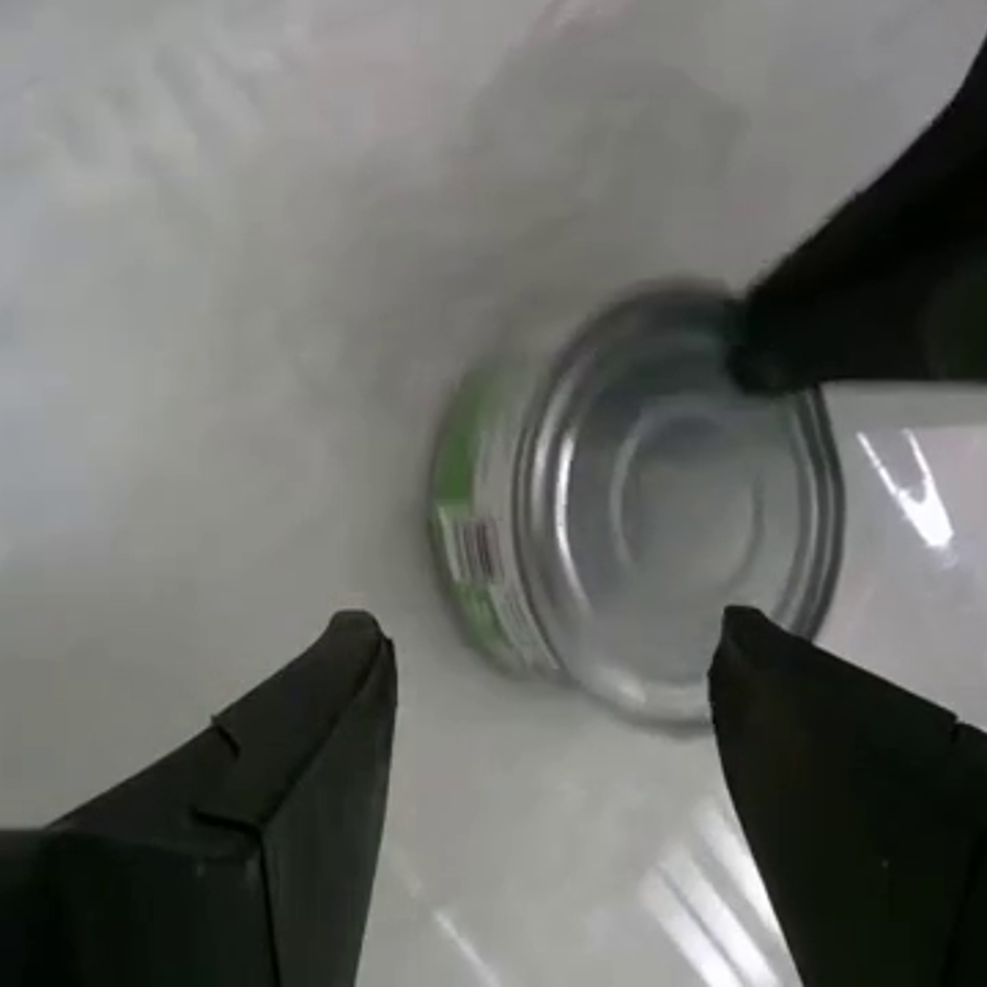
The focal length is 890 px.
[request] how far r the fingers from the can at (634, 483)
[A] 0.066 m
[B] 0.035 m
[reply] [A] 0.066 m
